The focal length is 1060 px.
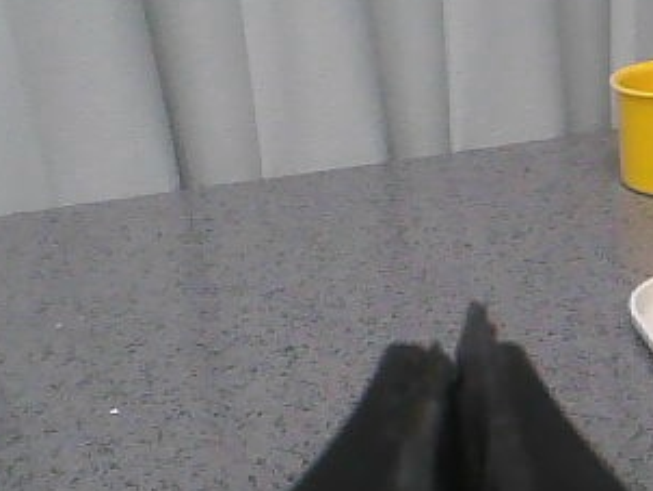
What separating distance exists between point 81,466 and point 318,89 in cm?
35.9

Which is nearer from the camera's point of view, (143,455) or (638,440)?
(638,440)

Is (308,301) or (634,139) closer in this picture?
(308,301)

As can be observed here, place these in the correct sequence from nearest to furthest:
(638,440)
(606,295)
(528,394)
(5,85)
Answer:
(528,394) < (638,440) < (606,295) < (5,85)

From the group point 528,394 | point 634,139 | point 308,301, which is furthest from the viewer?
point 634,139

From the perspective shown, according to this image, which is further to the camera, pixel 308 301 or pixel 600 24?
pixel 600 24

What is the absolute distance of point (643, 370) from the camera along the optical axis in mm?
464

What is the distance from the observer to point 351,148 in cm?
76.9

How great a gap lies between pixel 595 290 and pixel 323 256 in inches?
6.65

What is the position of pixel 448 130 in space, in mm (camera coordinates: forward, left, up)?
(776, -90, 85)

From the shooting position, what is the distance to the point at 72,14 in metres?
0.710

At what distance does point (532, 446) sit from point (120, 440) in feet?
1.340

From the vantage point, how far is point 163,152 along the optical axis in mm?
759

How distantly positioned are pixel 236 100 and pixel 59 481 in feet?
1.194

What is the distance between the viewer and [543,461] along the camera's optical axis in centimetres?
9.0

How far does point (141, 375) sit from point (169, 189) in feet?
0.857

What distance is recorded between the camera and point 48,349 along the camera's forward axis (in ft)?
1.880

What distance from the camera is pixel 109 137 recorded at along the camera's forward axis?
29.39 inches

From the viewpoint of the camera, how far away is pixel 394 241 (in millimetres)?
639

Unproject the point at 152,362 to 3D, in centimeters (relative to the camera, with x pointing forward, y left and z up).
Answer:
(54.2, 8.4, -5.7)

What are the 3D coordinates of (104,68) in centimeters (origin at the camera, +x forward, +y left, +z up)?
(72.5, 14.6, 11.9)

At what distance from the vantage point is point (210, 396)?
502 mm

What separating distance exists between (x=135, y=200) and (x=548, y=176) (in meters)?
0.290
